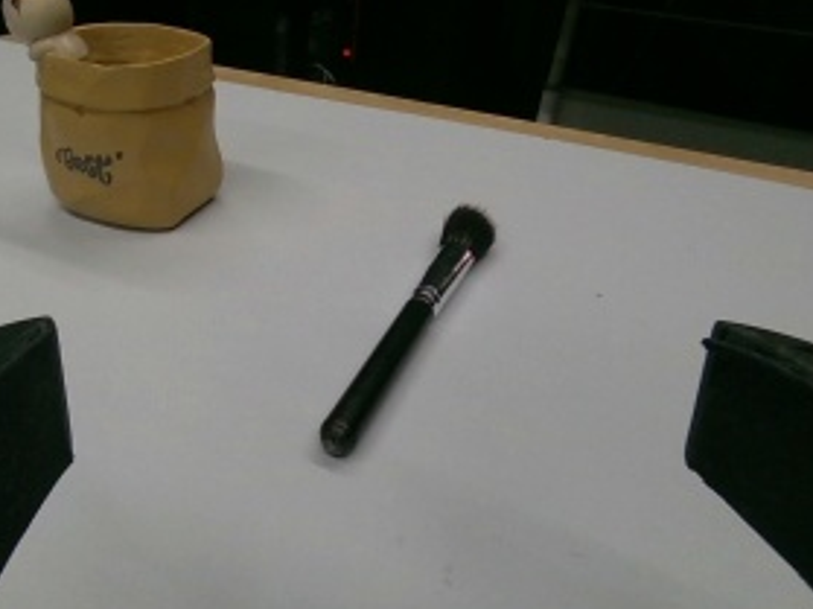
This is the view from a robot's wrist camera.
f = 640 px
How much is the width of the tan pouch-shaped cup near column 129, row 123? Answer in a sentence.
The span of the tan pouch-shaped cup near column 129, row 123 from edge to edge is 3.0 inches.

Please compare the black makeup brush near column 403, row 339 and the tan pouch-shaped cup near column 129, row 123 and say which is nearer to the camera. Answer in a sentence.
Comparing the black makeup brush near column 403, row 339 with the tan pouch-shaped cup near column 129, row 123, the nearer to the camera is the black makeup brush.

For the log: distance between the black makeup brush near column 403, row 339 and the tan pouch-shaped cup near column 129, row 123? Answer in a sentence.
The vector from the black makeup brush near column 403, row 339 to the tan pouch-shaped cup near column 129, row 123 has a length of 5.8 inches.

